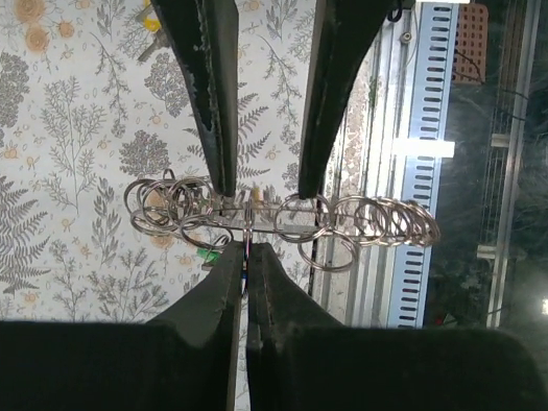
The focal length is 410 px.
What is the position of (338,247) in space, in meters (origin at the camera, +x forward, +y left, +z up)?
(0.477, -0.075, -0.049)

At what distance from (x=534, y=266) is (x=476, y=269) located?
0.211 ft

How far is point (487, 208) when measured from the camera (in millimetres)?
468

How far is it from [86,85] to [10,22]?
0.122m

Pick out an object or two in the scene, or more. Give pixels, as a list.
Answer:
- yellow-headed key (149,21)
- keyring (249,221)

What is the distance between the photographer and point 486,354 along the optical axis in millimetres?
33

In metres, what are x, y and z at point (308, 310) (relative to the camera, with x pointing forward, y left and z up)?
(0.082, -0.007, -0.021)

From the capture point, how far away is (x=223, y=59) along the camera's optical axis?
0.306ft

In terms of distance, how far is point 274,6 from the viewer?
0.459 meters

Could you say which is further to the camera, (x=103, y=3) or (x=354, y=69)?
(x=103, y=3)

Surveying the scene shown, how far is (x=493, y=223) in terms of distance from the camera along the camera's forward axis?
469mm

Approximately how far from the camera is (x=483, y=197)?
0.467 m

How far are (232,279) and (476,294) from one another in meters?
0.454

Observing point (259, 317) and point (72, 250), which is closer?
point (259, 317)

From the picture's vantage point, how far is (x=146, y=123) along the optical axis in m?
0.473

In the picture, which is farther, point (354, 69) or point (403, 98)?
point (403, 98)

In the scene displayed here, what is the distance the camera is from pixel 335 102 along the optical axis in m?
0.091

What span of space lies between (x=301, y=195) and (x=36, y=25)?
508mm
